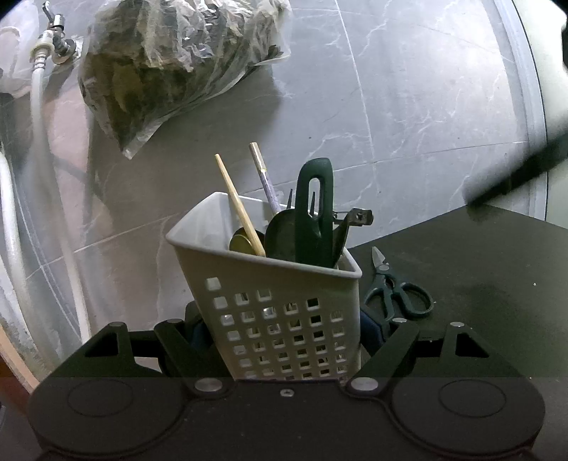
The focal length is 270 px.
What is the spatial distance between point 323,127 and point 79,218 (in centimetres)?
41.4

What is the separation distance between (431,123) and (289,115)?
311 mm

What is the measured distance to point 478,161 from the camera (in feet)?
1.716

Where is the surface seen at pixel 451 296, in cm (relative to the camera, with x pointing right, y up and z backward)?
(20.1, -6.8, -27.2)

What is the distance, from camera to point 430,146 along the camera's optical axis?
18.26 inches

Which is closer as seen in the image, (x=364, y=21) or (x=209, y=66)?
(x=209, y=66)

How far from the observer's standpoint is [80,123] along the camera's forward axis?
0.899 feet

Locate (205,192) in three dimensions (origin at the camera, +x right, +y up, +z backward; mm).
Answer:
(-118, 72, -369)

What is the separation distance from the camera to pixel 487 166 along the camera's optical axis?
54.0 cm

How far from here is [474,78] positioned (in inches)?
17.89

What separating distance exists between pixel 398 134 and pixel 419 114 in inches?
3.06

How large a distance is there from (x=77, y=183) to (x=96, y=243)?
0.326 feet

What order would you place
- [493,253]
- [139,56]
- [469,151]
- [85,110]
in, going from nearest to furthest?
[139,56] < [85,110] < [493,253] < [469,151]

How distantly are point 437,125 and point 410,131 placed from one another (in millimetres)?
87

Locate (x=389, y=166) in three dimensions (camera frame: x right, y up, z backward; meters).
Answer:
(0.190, 0.138, -0.447)

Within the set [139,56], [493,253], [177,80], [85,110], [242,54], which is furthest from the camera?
[493,253]

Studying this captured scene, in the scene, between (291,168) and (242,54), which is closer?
(242,54)

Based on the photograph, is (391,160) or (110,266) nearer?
(110,266)

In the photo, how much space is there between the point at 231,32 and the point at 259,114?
0.529 ft

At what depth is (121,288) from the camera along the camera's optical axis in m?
0.366

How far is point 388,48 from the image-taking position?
37.9 cm

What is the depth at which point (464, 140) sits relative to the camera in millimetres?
491

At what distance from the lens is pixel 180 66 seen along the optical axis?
188mm
